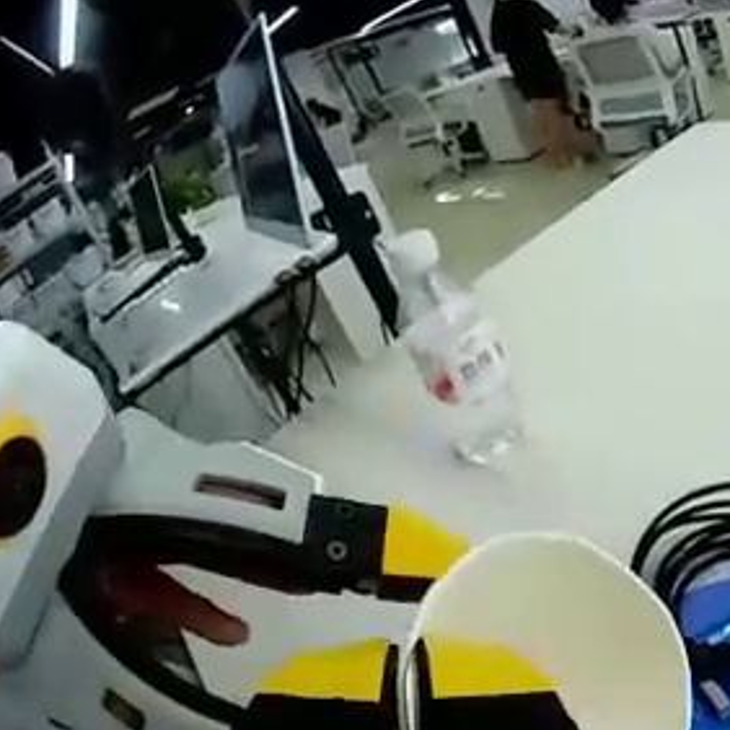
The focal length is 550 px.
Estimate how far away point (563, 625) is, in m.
0.116
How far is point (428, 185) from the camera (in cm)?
448.5
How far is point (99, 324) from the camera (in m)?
1.568
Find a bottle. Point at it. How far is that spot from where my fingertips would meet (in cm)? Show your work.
Where the fingertips would meet: at (434, 618), depth ≈ 12.8 cm
Bottle: at (454, 345), depth ≈ 34.4 cm
Forward = object depth - fingertip depth = 34.4 - 12.8 = 21.6 cm
Right of the fingertips ≈ 3.0 cm
Down from the fingertips ≈ -8.6 cm
Straight-line distance = sqrt(forward^2 + right^2 + down^2) = sqrt(21.6^2 + 3.0^2 + (-8.6)^2) = 23.4 cm
